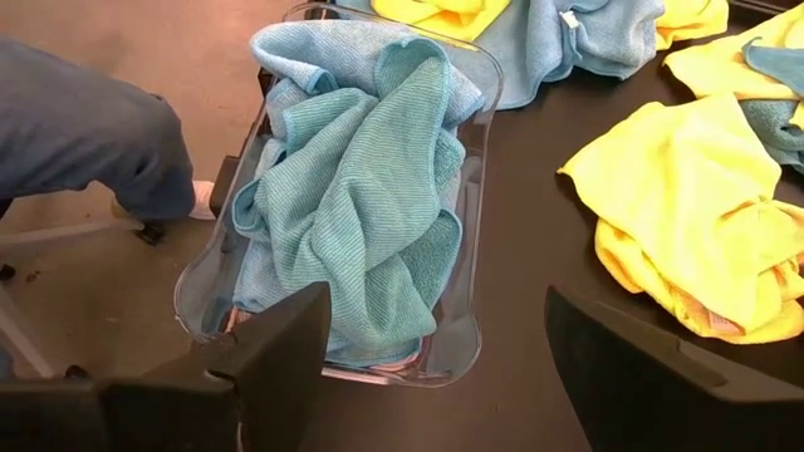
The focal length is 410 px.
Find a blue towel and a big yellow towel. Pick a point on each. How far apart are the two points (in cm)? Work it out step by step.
Blue towel: at (347, 220), depth: about 21.9 cm
Big yellow towel: at (707, 67), depth: about 48.9 cm
Gap across the image: about 44.1 cm
Depth gap = 48.9 - 21.9 = 27.0 cm
Total distance = sqrt(gap across the image^2 + depth gap^2) = sqrt(44.1^2 + 27.0^2) = 51.7 cm
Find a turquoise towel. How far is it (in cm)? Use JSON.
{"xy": [769, 113], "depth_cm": 45.5}
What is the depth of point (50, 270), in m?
1.032
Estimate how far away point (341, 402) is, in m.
0.312
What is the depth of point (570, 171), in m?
0.412
